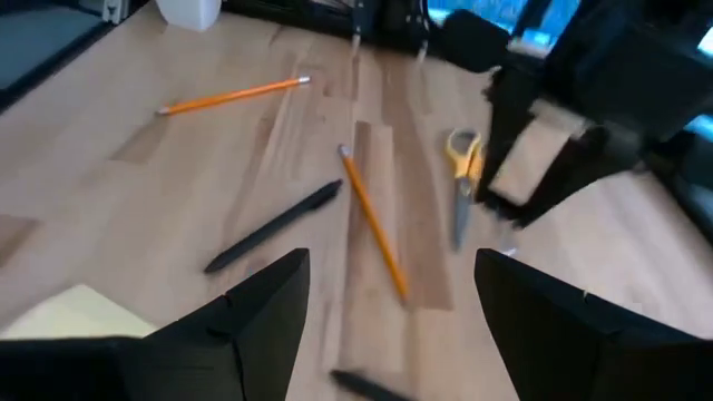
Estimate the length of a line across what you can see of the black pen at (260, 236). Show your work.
Physical size ≈ 14.0 cm
Endpoints: (205, 272), (341, 184)
Size in pixels = √((341 - 205)² + (272 - 184)²) = 162 px
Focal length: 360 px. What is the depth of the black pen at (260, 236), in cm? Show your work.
Depth = focal length × physical size / size in pixels = 360 × 14.0 / 162 = 31.1 cm
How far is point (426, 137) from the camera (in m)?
0.435
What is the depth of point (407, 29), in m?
0.568
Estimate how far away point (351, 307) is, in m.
0.264
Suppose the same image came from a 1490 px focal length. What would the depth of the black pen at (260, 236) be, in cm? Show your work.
Depth = focal length × physical size / size in pixels = 1490 × 14.0 / 162 = 128.8 cm
